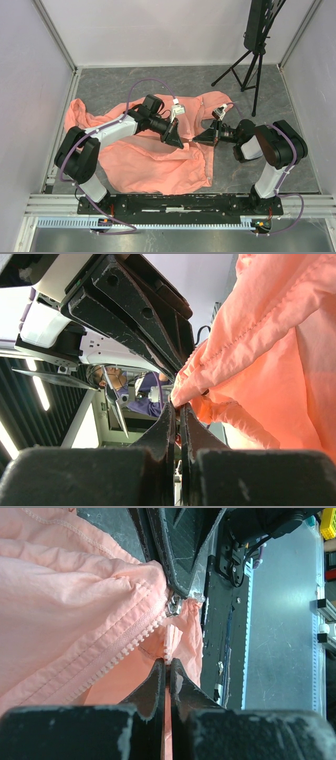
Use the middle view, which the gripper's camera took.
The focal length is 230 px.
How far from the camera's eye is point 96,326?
176mm

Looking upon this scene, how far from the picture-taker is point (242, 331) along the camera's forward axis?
0.101 m

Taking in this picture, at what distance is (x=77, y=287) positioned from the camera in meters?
0.159

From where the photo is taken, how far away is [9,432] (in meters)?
3.017

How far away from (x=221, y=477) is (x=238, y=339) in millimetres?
82

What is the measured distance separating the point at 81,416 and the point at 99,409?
0.373 meters

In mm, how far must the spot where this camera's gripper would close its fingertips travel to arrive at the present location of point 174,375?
42

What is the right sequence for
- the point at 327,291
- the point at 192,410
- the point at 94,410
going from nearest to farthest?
the point at 327,291, the point at 192,410, the point at 94,410

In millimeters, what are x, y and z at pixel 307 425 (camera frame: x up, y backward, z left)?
(-41, -197, -127)

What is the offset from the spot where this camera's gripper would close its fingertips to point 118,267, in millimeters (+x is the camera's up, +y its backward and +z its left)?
(92, -3, 40)

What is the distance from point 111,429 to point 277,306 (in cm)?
468.1

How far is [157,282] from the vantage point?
0.644 feet

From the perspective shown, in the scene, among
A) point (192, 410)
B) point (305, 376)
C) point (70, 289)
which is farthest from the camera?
point (305, 376)

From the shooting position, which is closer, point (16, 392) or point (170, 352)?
point (170, 352)

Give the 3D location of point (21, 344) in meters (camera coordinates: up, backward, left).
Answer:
(0.067, -0.443, 0.275)

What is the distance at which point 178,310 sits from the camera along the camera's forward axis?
0.704 ft

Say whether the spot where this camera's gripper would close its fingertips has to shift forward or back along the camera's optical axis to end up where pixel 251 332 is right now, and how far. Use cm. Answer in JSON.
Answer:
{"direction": "back", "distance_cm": 5.0}

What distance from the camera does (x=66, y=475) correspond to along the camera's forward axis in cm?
3.3

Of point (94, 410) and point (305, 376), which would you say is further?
point (94, 410)

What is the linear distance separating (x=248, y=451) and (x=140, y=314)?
0.510ft

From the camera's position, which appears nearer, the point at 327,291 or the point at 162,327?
the point at 327,291

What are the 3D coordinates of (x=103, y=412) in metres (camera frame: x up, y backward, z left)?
(-0.636, -4.470, 1.235)

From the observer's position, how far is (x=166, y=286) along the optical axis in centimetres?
19.8

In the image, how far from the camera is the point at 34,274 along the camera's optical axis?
0.152 meters

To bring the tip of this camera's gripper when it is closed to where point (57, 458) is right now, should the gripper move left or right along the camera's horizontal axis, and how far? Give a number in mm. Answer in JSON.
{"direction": "left", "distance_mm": 24}

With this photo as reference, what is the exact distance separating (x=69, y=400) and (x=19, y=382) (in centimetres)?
105.7

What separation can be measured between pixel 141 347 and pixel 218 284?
0.656 meters
